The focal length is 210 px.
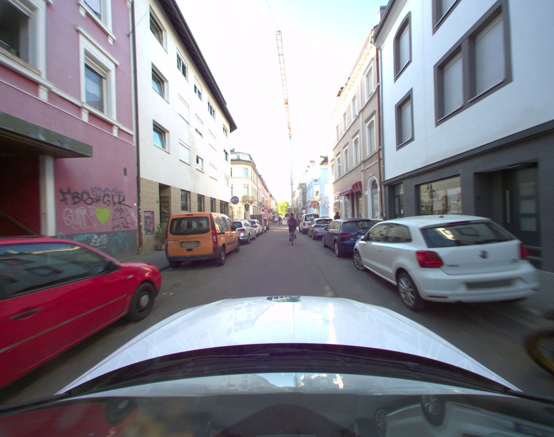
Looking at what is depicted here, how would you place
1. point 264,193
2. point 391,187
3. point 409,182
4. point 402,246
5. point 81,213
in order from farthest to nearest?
1. point 264,193
2. point 391,187
3. point 409,182
4. point 81,213
5. point 402,246

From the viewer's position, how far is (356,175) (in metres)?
16.0

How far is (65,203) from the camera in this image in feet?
19.2

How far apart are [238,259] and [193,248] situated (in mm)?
1953

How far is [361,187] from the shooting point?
14573mm

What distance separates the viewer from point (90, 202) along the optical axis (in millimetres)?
6592

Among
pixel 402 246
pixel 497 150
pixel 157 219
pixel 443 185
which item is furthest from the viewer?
pixel 157 219

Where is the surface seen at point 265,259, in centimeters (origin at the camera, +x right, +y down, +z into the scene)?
(-57, 155, 762)

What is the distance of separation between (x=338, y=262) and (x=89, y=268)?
6.14 meters

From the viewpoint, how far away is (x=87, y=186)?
6552mm

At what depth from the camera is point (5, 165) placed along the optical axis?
17.9ft

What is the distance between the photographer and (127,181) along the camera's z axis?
8.22m

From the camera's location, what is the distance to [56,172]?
5633 mm

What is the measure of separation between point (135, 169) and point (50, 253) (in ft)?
25.3

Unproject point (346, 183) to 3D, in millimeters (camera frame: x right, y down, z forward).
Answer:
(5839, -2990, 18409)

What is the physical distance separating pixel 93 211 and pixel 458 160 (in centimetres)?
1176

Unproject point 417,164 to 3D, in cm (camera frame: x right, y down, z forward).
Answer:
(573, -219, 866)

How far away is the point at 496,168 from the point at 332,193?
18.0 m

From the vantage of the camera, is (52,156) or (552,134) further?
(52,156)

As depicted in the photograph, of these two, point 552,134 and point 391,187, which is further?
point 391,187

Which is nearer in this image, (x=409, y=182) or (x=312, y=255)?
(x=312, y=255)

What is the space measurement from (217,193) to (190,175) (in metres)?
5.57

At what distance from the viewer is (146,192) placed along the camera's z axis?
9442 millimetres
